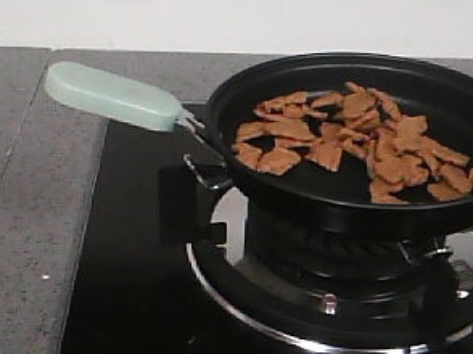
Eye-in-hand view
### What sign is the pale handle's horizontal offset from centre if leftward counts as positive, negative or positive? Answer in JSON.
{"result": "positive"}

### Should a planner that only sees the right half of the picture be able to grasp the pale handle? Answer in JSON.
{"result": "no"}

